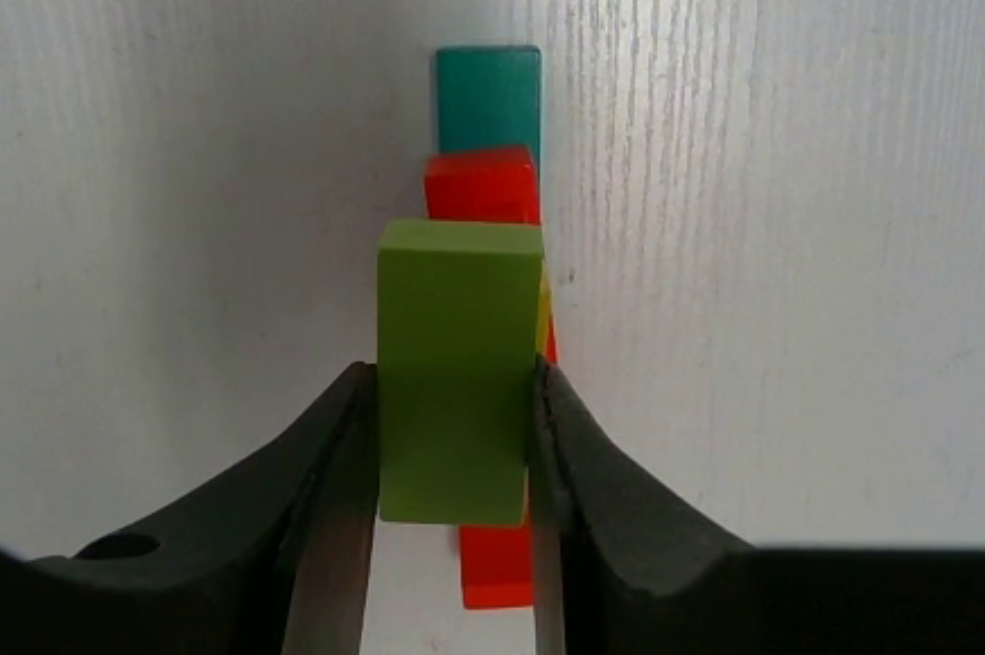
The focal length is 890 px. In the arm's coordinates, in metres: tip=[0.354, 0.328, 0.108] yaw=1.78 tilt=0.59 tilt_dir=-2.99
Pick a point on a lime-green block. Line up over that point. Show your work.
Lime-green block: at (455, 373)
Where the gripper would land: (457, 382)
Offset right in the image ≈ -0.001 m
Offset up in the image ≈ 0.004 m
Image right, in the arm's axes = (cos(yaw), sin(yaw)) = (cos(1.78), sin(1.78)) = (-0.208, 0.978)
Image up, in the arm's axes = (-sin(yaw), cos(yaw)) = (-0.978, -0.208)
Move = offset right × image right + offset up × image up = -0.001 × (-0.208, 0.978) + 0.004 × (-0.978, -0.208) = (-0.004, -0.002) m
New position = tip + move = (0.354, 0.328) + (-0.004, -0.002) = (0.350, 0.326) m
Length of the move = √((-0.004)² + (-0.002)²) = 0.004 m
Lined up before the move (within 0.02 m)? 0.004 < 0.02, so yes
